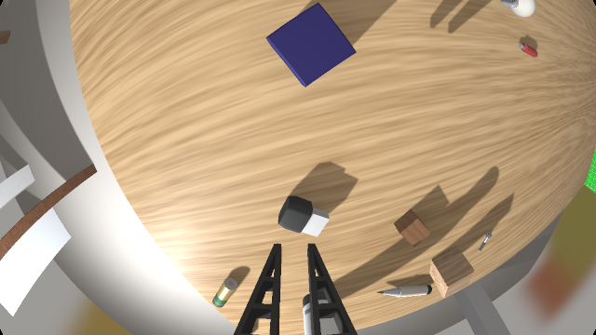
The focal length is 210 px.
Next: the battery near (x=224, y=292) or the plug near (x=302, y=217), which is closer to the camera? the plug
Of the marker near (x=408, y=290) and point (x=274, y=193), which lies nearer to the camera? point (x=274, y=193)
Along the viewing direction, how far away is point (x=241, y=4)? about 11.7 cm
